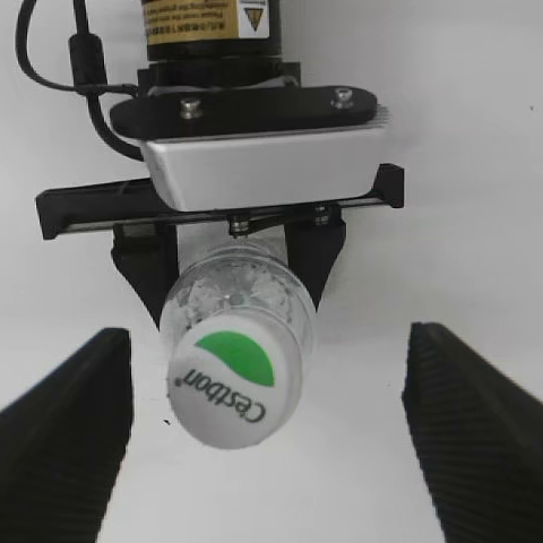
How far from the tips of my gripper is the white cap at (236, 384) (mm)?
20 millimeters
